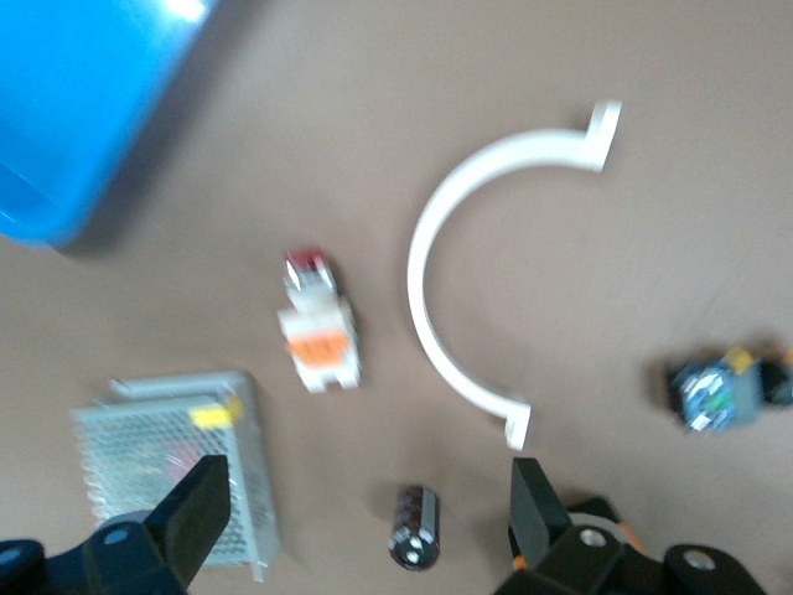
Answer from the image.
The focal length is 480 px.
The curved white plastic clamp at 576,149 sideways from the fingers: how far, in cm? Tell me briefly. For the curved white plastic clamp at 576,149: 10.4 cm right.
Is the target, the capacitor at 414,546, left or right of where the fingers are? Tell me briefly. Right, that's it.
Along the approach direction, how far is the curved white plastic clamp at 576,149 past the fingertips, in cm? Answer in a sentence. The curved white plastic clamp at 576,149 is 10.3 cm ahead.
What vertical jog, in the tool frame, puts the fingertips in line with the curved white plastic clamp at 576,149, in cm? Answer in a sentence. The gripper's vertical error to the curved white plastic clamp at 576,149, expressed in its own frame, is 13.6 cm up.
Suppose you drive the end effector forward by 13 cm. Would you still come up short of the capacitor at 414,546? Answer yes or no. no
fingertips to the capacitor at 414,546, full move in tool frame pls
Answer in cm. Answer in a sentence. Using the gripper's own axes, the move from the fingertips to the capacitor at 414,546 is 1.8 cm right, 8.6 cm down and 10.1 cm forward.
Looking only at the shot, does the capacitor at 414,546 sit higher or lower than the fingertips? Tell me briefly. The capacitor at 414,546 is lower in the shot.
